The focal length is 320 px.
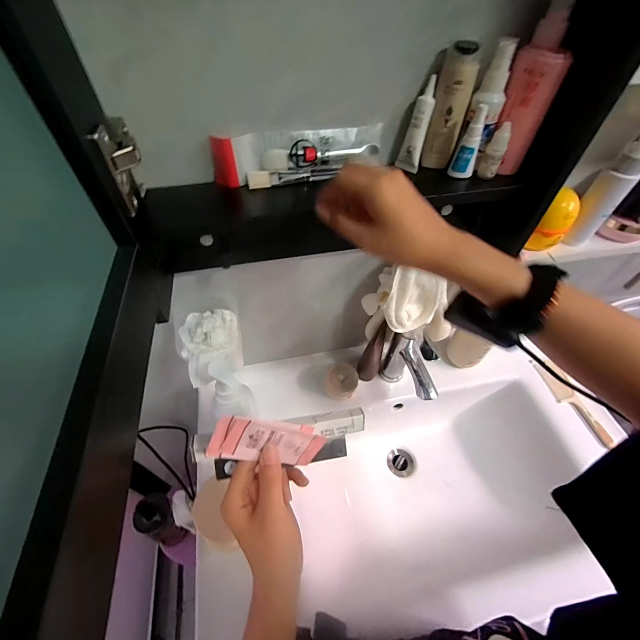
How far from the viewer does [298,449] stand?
11.02 inches

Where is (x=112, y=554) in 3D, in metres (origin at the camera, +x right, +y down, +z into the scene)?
(-0.107, 0.120, 0.163)

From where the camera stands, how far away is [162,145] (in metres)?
0.33

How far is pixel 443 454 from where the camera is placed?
0.70m

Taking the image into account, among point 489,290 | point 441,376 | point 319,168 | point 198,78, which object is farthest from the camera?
point 441,376

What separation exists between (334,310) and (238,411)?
9.97 inches

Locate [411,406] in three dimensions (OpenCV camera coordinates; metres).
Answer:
(0.215, 0.203, 0.749)

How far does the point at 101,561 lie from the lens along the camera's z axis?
0.507 ft

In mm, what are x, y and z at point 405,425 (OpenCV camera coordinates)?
(200, 246, 745)

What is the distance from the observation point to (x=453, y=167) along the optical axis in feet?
1.20

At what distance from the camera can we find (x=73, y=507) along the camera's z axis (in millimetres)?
140

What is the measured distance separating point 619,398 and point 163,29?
0.48m

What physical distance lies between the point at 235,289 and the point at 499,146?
41.4cm

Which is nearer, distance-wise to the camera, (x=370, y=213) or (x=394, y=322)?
(x=370, y=213)

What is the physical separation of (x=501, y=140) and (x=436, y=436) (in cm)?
59.3

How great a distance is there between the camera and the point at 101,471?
164 millimetres

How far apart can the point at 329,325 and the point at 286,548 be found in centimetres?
40.6

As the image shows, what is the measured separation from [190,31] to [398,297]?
378 mm

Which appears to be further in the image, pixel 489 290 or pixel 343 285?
pixel 343 285

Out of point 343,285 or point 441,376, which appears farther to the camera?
point 441,376

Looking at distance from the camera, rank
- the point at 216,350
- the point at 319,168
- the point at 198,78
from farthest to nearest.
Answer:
the point at 216,350
the point at 319,168
the point at 198,78

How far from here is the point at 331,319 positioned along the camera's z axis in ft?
2.02

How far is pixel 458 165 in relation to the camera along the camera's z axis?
1.188 ft
